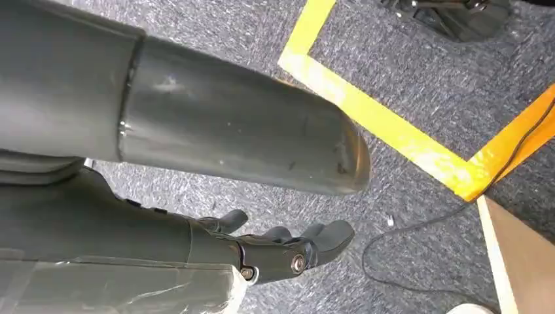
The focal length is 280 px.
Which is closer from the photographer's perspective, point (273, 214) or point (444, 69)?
point (444, 69)

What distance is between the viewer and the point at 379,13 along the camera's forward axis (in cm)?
58.8

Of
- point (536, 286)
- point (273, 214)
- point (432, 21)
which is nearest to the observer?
point (536, 286)

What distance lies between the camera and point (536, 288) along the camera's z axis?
0.32 m

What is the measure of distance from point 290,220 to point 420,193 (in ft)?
1.19

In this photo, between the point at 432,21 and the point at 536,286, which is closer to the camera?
the point at 536,286

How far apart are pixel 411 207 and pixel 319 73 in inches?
14.88

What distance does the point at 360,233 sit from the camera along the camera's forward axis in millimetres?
714

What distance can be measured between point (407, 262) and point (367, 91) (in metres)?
0.41

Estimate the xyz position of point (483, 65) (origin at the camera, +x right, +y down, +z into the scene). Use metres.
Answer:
(0.377, -0.172, 0.513)

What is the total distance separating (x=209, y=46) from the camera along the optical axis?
2.830 feet

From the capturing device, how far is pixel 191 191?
1042 mm

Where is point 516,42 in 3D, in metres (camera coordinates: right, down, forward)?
(0.412, -0.201, 0.484)

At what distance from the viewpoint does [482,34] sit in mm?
498

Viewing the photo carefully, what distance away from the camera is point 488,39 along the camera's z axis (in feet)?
1.65

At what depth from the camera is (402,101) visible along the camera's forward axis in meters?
0.60

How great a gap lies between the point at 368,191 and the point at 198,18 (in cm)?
70.5

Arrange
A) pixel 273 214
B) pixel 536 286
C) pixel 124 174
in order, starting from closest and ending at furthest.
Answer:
pixel 536 286
pixel 273 214
pixel 124 174

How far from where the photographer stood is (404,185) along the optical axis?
63.2cm

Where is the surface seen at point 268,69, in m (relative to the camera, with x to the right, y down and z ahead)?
(-0.027, -0.244, 0.768)

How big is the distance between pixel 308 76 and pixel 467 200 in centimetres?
44.5

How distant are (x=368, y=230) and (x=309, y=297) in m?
0.30

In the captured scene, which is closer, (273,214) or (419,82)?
(419,82)
